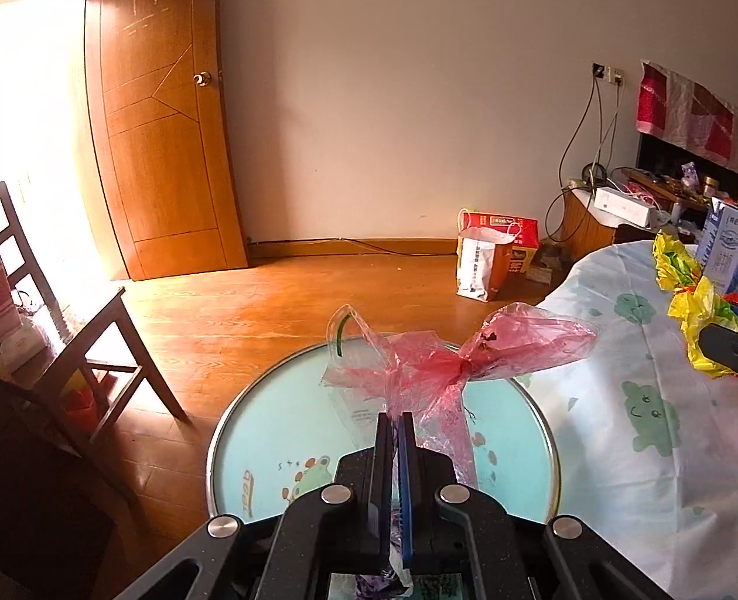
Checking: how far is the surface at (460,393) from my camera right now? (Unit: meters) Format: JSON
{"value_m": 0.139}
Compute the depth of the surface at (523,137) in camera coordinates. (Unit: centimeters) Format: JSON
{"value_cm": 144.4}
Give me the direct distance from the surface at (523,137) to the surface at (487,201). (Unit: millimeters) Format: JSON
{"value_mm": 371}
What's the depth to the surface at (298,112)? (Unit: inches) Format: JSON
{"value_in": 57.6}
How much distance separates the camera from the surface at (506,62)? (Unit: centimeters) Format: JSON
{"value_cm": 126.5}
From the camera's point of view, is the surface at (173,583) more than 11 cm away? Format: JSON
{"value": false}
